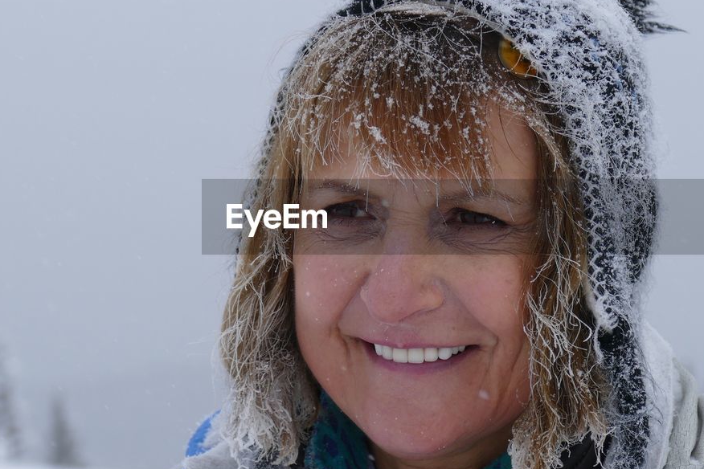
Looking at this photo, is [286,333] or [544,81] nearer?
[544,81]

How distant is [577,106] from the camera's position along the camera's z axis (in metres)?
1.55

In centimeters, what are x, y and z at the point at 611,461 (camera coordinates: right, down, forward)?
(55, 48, 160)

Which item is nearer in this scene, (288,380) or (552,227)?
(552,227)

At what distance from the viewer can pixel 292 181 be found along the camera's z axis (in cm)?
185

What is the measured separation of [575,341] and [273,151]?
2.81ft

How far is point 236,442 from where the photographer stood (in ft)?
6.36

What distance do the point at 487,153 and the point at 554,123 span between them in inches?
6.8

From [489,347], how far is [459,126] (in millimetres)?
484

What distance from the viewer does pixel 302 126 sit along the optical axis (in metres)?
1.68

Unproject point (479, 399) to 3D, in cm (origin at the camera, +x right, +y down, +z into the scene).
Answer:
(28, 36, 166)

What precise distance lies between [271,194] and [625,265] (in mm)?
868

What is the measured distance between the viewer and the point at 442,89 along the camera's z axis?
1538 mm

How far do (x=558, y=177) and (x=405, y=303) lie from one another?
412mm

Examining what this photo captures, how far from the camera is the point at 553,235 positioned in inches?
63.0

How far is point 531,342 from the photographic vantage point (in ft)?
5.33

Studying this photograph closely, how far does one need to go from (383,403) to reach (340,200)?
1.54 ft

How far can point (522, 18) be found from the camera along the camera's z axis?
159 cm

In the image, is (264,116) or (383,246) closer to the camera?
(383,246)

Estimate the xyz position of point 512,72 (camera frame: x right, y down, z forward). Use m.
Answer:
(0.34, -0.34, 1.57)

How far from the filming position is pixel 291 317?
208 centimetres
